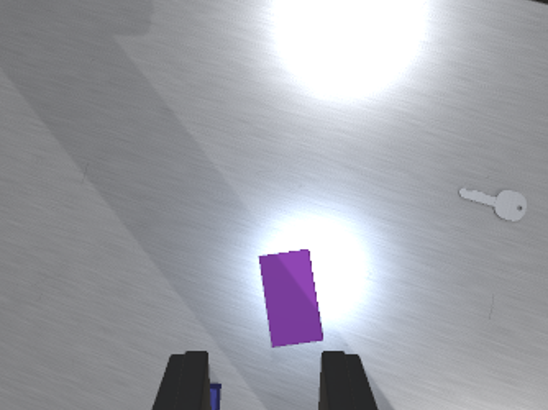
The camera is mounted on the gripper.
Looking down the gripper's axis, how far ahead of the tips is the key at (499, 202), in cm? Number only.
29.1
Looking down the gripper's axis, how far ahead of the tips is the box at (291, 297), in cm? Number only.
24.3
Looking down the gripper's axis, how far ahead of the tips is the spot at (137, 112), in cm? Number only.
36.7
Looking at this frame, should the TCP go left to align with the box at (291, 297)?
No.
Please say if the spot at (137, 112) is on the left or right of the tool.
left
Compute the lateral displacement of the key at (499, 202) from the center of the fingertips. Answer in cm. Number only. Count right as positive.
18.9
